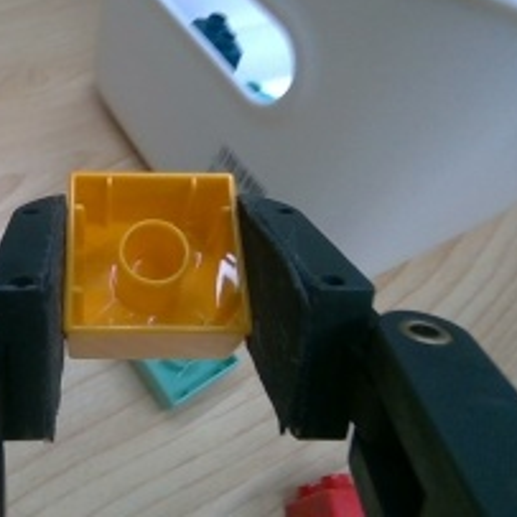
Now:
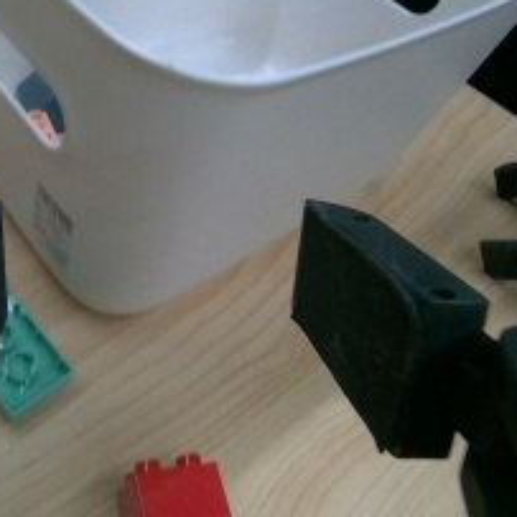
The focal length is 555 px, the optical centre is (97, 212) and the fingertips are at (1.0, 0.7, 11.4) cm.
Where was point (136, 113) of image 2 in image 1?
[422, 61]
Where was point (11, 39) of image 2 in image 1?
out of view
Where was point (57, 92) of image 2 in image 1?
[296, 38]
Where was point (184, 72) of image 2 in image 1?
out of view
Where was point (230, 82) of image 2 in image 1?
out of view
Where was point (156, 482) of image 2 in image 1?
[348, 498]
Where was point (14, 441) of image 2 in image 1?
[170, 432]
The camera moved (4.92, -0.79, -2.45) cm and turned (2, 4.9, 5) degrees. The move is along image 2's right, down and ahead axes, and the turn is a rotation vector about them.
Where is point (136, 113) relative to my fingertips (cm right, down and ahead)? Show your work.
In image 1: (422, 61)
Lens distortion: small
Without the rotation = (422, 61) rotated by (-2, -4.9, -5) degrees = (346, 63)
Disparity in x = 346 - 136 = 210 px
Pixels from centre = 346 - 97 = 249 px
Depth = (focal length × move right - pixels from centre × move ahead) / disparity = (555 × 4.92 - 249 × (-2.45)) / 210 = (2730.6 - (-610.05)) / 210 = 3340.65 / 210 = 15.9 cm
Right of the camera = (x - centre x) × depth / focal length = (136 - 97) × 15.9 / 555 = 1.1 cm
Down from the camera = (y - centre y) × depth / focal length = (113 - 212) × 15.9 / 555 = -2.8 cm
From the fingertips = (right, down, depth) - fingertips = (1.1, -2.8, 15.9) - (1.0, 0.7, 11.4) = (0.1, -3.5, 4.5) cm
Between the fingers? no
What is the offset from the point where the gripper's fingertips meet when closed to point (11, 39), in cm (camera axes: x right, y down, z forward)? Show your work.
In image 1: out of view, so can't triangulate
Depth ≈ 19.2 cm
Right of the camera = (x - centre x) × depth / focal length = (11 - 97) × 19.2 / 555 = -3.0 cm
Down from the camera = (y - centre y) × depth / focal length = (39 - 212) × 19.2 / 555 = -6.0 cm
From the fingertips = (right, down, depth) - fingertips = (-3.0, -6.0, 19.2) - (1.0, 0.7, 11.4) = (-4.0, -6.7, 7.8) cm
Between the fingers? no
